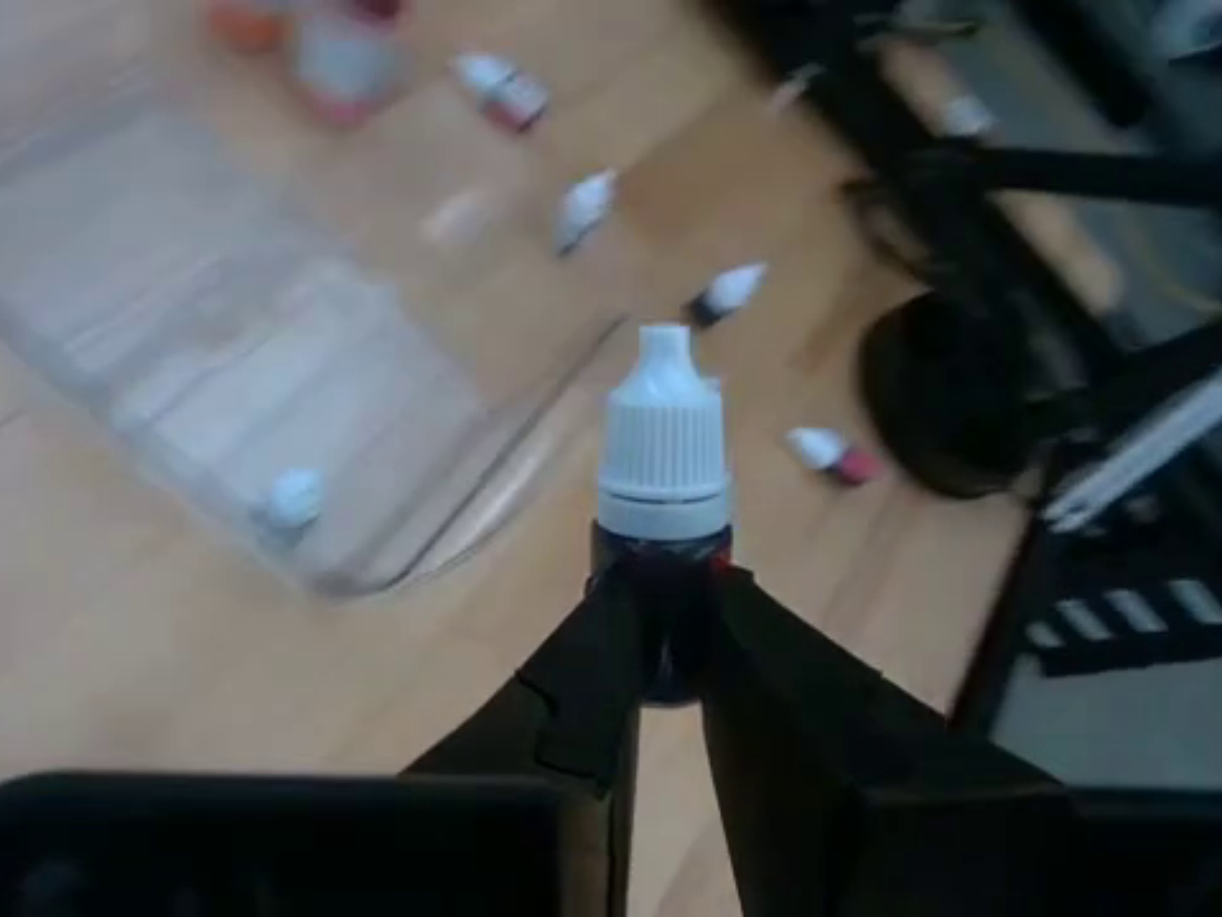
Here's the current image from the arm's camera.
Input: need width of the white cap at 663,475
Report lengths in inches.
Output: 0.6 inches
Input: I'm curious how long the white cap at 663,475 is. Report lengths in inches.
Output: 1.1 inches
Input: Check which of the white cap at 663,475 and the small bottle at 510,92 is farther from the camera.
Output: the small bottle
